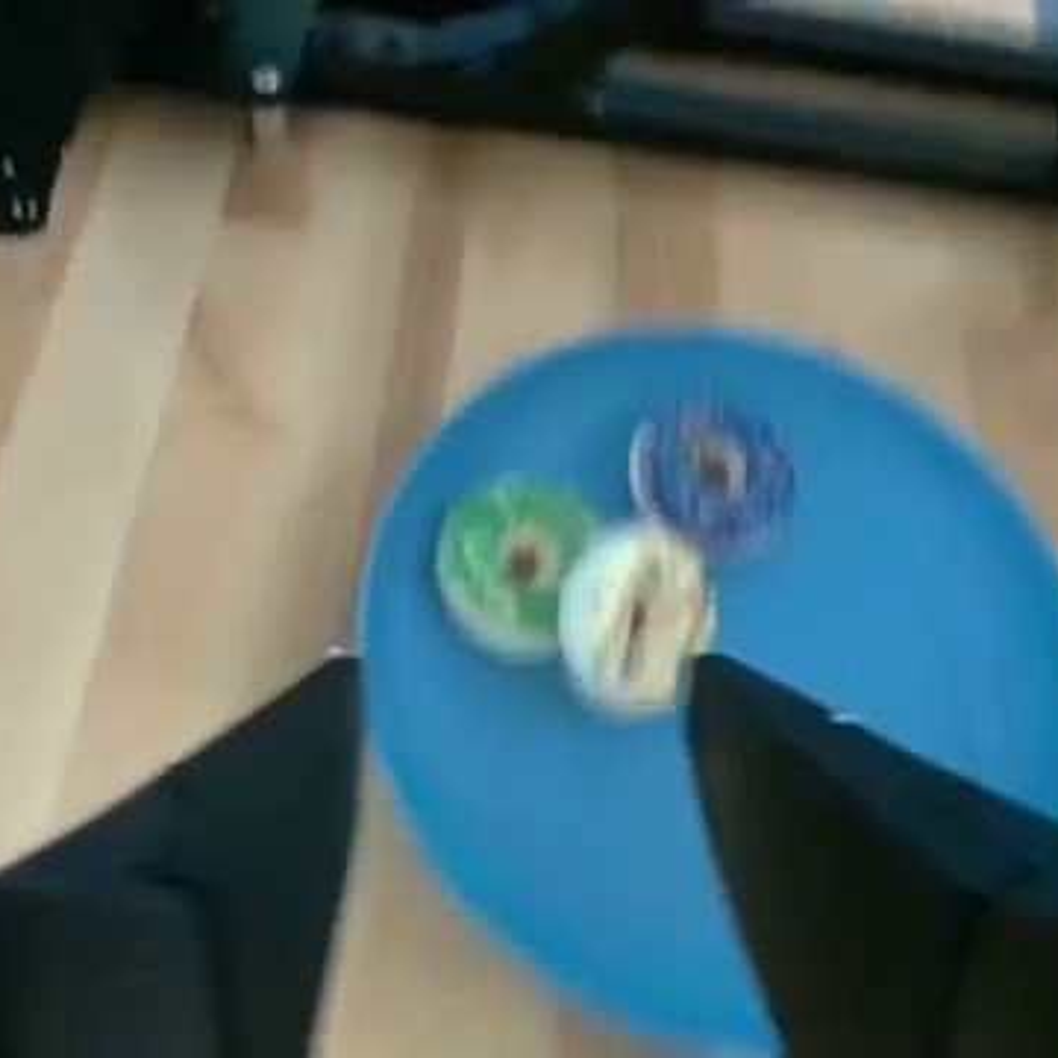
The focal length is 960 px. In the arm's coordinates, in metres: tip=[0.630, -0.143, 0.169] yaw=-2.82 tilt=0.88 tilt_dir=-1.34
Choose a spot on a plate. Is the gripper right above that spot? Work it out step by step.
Plate: pixel (912, 653)
Where the gripper would land: (427, 915)
Error right in the image ≈ 0.136 m
Error up in the image ≈ 0.070 m
Image right, in the arm's axes = (cos(yaw), sin(yaw)) = (cos(-2.82), sin(-2.82)) = (-0.949, -0.316)
Image up, in the arm's axes = (-sin(yaw), cos(yaw)) = (0.316, -0.949)
Move = error right × image right + error up × image up = 0.136 × (-0.949, -0.316) + 0.070 × (0.316, -0.949) = (-0.107, -0.109) m
Goal = tip + move = (0.630, -0.143) + (-0.107, -0.109) = (0.523, -0.252) m
Length of the move = √((-0.107)² + (-0.109)²) = 0.153 m
Lined up (within 0.02 m)? 0.153 ≥ 0.02, so no
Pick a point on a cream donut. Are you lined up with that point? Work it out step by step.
Cream donut: pixel (633, 615)
Where the gripper would land: (427, 915)
Error right in the image ≈ 0.049 m
Error up in the image ≈ 0.068 m
Image right, in the arm's axes = (cos(yaw), sin(yaw)) = (cos(-2.82), sin(-2.82)) = (-0.949, -0.316)
Image up, in the arm's axes = (-sin(yaw), cos(yaw)) = (0.316, -0.949)
Move = error right × image right + error up × image up = 0.049 × (-0.949, -0.316) + 0.068 × (0.316, -0.949) = (-0.025, -0.080) m
Goal = tip + move = (0.630, -0.143) + (-0.025, -0.080) = (0.605, -0.223) m
Length of the move = √((-0.025)² + (-0.080)²) = 0.084 m
Lined up (within 0.02 m)? 0.084 ≥ 0.02, so no
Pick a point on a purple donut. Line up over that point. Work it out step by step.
Purple donut: pixel (712, 468)
Where the gripper would land: (427, 915)
Error right in the image ≈ 0.076 m
Error up in the image ≈ 0.115 m
Image right, in the arm's axes = (cos(yaw), sin(yaw)) = (cos(-2.82), sin(-2.82)) = (-0.949, -0.316)
Image up, in the arm's axes = (-sin(yaw), cos(yaw)) = (0.316, -0.949)
Move = error right × image right + error up × image up = 0.076 × (-0.949, -0.316) + 0.115 × (0.316, -0.949) = (-0.036, -0.133) m
Goal = tip + move = (0.630, -0.143) + (-0.036, -0.133) = (0.594, -0.276) m
Length of the move = √((-0.036)² + (-0.133)²) = 0.138 m
Already lined up (within 0.02 m)? 0.138 ≥ 0.02, so no
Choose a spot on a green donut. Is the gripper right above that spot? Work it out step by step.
Green donut: pixel (509, 565)
Where the gripper would land: (427, 915)
Error right in the image ≈ 0.018 m
Error up in the image ≈ 0.083 m
Image right, in the arm's axes = (cos(yaw), sin(yaw)) = (cos(-2.82), sin(-2.82)) = (-0.949, -0.316)
Image up, in the arm's axes = (-sin(yaw), cos(yaw)) = (0.316, -0.949)
Move = error right × image right + error up × image up = 0.018 × (-0.949, -0.316) + 0.083 × (0.316, -0.949) = (0.009, -0.084) m
Goal = tip + move = (0.630, -0.143) + (0.009, -0.084) = (0.639, -0.227) m
Length of the move = √(0.009² + (-0.084)²) = 0.084 m
Lined up (within 0.02 m)? 0.084 ≥ 0.02, so no
